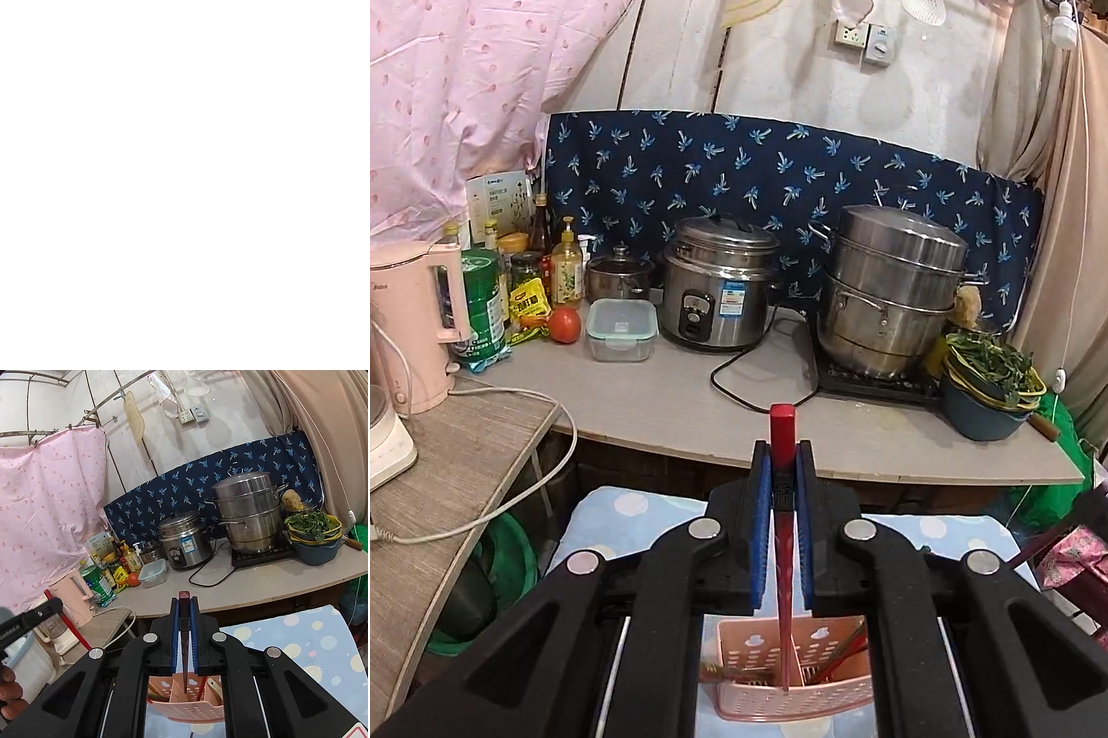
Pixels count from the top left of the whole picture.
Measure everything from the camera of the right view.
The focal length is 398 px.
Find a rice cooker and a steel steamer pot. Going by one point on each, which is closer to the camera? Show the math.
Rice cooker: at (717, 291), depth ≈ 78.4 cm
Steel steamer pot: at (892, 291), depth ≈ 71.2 cm
Comparison: 71.2 < 78.4
Answer: steel steamer pot
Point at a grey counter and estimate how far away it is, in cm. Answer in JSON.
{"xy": [666, 394], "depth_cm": 69.1}
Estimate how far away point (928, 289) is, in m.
0.709
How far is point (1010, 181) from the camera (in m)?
0.948
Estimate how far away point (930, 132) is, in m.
1.009
